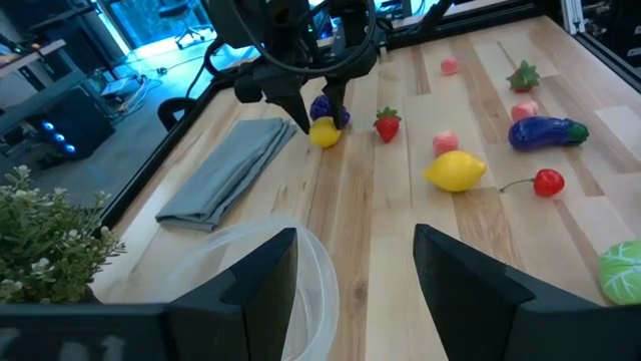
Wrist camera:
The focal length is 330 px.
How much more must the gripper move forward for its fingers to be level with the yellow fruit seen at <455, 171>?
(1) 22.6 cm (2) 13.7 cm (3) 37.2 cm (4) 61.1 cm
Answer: (1) 22.6 cm
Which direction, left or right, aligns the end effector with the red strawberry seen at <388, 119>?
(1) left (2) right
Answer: (2) right
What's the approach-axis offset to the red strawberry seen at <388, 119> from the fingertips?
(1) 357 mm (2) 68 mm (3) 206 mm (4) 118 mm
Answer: (1) 357 mm
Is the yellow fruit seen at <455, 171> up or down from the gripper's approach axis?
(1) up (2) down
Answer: (2) down
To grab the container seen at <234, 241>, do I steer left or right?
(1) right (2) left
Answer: (2) left
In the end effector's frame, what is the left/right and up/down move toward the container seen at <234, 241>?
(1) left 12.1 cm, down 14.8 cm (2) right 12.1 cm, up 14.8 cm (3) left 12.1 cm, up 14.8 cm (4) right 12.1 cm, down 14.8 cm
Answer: (1) left 12.1 cm, down 14.8 cm
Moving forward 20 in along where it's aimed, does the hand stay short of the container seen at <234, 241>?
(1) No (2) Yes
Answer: (1) No
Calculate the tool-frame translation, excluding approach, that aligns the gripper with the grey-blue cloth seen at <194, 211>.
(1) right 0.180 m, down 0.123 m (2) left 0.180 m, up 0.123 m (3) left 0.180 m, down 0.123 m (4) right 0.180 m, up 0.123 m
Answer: (3) left 0.180 m, down 0.123 m
